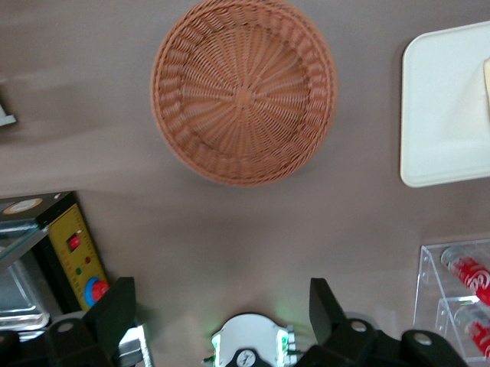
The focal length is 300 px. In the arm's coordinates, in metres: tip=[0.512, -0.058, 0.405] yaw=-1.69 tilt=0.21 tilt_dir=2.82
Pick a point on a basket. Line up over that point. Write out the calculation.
Basket: pixel (243, 89)
Going straight down, the gripper lands at: (248, 137)
Error right in the picture ≈ -0.009 m
Error up in the picture ≈ 0.082 m
Picture right, in the arm's axes = (cos(yaw), sin(yaw)) = (cos(-1.69), sin(-1.69)) = (-0.119, -0.993)
Picture up, in the arm's axes = (-sin(yaw), cos(yaw)) = (0.993, -0.119)
Move = error right × picture right + error up × picture up = -0.009 × (-0.119, -0.993) + 0.082 × (0.993, -0.119) = (0.082, -0.001) m
New position = tip + move = (0.512, -0.058) + (0.082, -0.001) = (0.594, -0.059) m
Length of the move = √(0.082² + (-0.001)²) = 0.082 m
Already lined up (within 0.02 m)? 0.082 ≥ 0.02, so no
